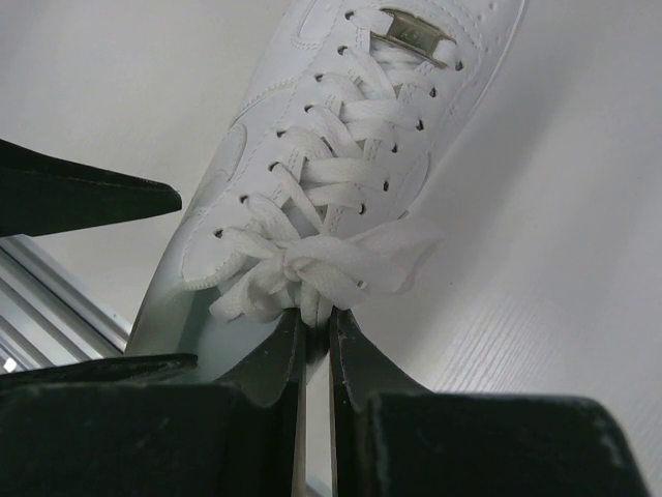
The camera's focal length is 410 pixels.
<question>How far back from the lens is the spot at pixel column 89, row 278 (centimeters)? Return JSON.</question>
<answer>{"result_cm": 38.7}</answer>
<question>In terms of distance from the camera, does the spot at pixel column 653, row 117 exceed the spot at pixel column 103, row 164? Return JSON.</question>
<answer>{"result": false}</answer>
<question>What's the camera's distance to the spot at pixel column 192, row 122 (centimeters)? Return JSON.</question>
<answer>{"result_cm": 37.3}</answer>
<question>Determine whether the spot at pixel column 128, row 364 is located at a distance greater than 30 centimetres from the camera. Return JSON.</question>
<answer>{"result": false}</answer>
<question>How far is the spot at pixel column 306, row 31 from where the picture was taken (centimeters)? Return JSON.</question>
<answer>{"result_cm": 15.3}</answer>
